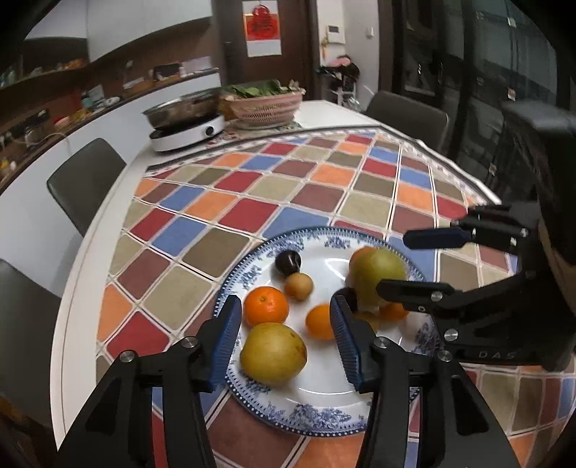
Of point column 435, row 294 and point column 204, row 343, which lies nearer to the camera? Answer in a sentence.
When point column 435, row 294 and point column 204, row 343 are compared by distance to the camera, the closer is point column 204, row 343.
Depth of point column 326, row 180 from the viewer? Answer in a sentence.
The camera is separated from point column 326, row 180 by 36.7 centimeters.
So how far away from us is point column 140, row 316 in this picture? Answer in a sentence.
The distance between the lens and point column 140, row 316 is 20.5 centimeters.
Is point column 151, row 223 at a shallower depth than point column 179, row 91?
Yes.
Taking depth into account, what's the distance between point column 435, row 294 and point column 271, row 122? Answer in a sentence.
As the crow flies, point column 435, row 294 to point column 271, row 122 is 62.9 centimeters.
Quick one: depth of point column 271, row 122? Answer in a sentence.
The distance between the lens and point column 271, row 122 is 58.2 centimeters.
